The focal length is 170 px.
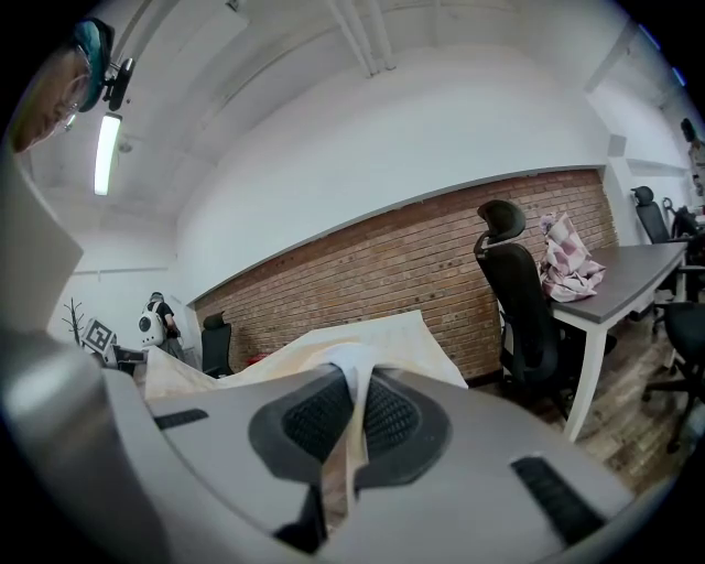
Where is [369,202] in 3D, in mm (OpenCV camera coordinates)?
(109, -556, 1050)

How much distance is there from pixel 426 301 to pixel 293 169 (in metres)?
1.551

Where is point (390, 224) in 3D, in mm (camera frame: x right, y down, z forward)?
(268, -434, 1144)

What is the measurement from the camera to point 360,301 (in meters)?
1.289

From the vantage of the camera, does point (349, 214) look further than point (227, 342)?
No

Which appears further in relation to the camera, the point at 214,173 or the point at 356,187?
the point at 214,173

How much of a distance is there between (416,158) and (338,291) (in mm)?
1142

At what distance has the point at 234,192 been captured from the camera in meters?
1.551

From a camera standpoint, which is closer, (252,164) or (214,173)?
(252,164)

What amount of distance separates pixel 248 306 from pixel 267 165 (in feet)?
5.215

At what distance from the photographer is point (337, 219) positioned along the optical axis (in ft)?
3.742

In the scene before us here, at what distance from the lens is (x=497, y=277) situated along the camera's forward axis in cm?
64.8

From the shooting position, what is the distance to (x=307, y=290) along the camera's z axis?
4.769ft

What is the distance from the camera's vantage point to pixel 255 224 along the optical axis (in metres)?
1.442

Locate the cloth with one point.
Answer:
(355, 361)

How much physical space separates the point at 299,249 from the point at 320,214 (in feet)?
1.348

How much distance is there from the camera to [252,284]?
172.5 centimetres

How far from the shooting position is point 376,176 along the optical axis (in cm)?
101.3
